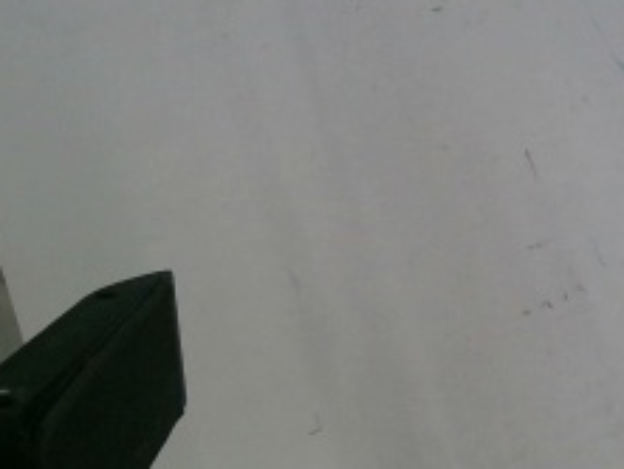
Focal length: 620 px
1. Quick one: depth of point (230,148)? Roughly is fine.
I'd estimate 286 millimetres.
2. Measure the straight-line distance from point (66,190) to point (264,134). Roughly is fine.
Around 89 millimetres, point to point.
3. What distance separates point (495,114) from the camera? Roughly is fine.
I'd say 289 millimetres.
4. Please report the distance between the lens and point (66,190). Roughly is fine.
I'd estimate 282 millimetres.
